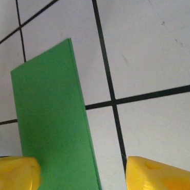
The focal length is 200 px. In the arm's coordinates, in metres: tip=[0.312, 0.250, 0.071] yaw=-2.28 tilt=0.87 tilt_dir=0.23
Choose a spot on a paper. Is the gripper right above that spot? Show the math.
Paper: pixel (53, 133)
Going straight down, the gripper lands at: (139, 144)
Gap right in the image: about -0.087 m
Gap up in the image: about -0.002 m
Image right, in the arm's axes = (cos(yaw), sin(yaw)) = (cos(-2.28), sin(-2.28)) = (-0.651, -0.759)
Image up, in the arm's axes = (-sin(yaw), cos(yaw)) = (0.759, -0.651)
Move = gap right * image right + gap up * image up = -0.087 * (-0.651, -0.759) + (-0.002) * (0.759, -0.651) = (0.055, 0.067) m
Goal = tip + move = (0.312, 0.250) + (0.055, 0.067) = (0.367, 0.317) m
Distance to move = sqrt(0.055^2 + 0.067^2) = 0.087 m
Lined up (within 0.02 m)? 0.087 >= 0.02, so no
